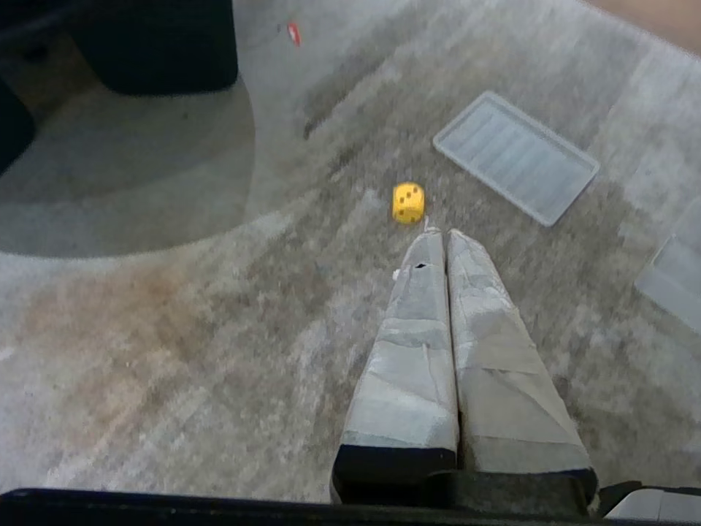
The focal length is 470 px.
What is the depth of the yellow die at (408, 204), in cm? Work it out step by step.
Physical size: about 6.5 cm
Opposite edges: (408, 183), (408, 223)
Size in the image = 223 - 183 = 40 px
Depth = focal length * physical size / size in the image = 470 * 6.5 / 40 = 76.4 cm
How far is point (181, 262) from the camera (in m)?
0.74
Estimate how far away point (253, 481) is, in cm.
61.5
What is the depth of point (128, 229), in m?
0.76
